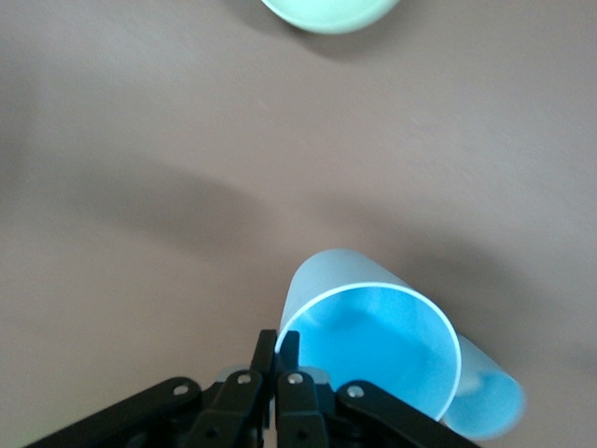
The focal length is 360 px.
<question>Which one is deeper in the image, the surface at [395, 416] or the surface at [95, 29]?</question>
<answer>Looks like the surface at [95, 29].</answer>
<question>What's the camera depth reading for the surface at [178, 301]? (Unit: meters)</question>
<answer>Depth: 0.384 meters.</answer>
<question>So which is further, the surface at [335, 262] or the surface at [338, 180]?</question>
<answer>It would be the surface at [338, 180].</answer>
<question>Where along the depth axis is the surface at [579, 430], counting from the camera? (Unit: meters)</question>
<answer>The camera is 0.446 meters from the surface at [579, 430].</answer>
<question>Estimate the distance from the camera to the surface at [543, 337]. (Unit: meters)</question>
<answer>Roughly 0.408 meters.</answer>
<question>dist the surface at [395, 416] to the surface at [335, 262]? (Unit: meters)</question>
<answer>Roughly 0.093 meters.</answer>
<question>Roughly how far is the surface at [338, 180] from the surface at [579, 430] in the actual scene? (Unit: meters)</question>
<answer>Straight line: 0.438 meters.</answer>
